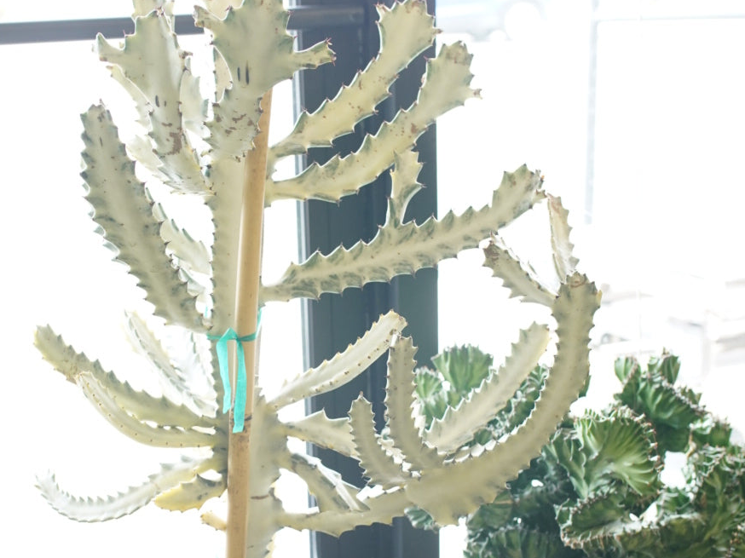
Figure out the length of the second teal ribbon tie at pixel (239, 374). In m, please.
0.09 meters.
